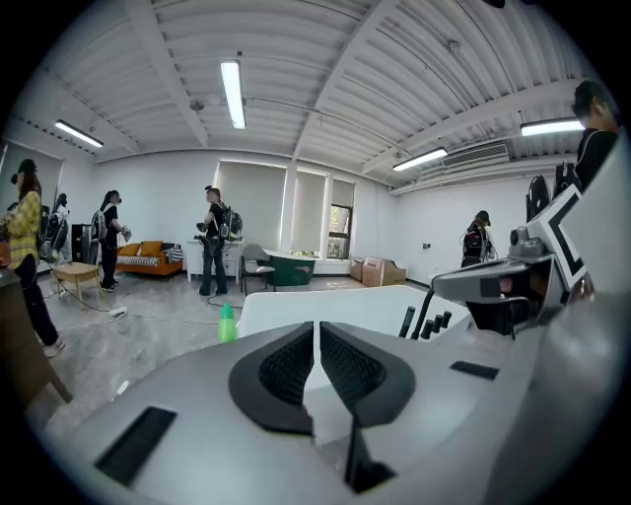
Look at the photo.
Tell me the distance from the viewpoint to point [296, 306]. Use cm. Maybe 87.6cm.
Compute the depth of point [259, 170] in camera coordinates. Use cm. The camera is 293.8cm from point [259, 170].
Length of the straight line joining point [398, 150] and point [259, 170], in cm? Somewhere around 282.1cm.
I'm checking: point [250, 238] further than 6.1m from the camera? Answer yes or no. No.
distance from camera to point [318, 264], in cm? The depth is 354.7cm.
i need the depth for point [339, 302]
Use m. Around 1.005m.
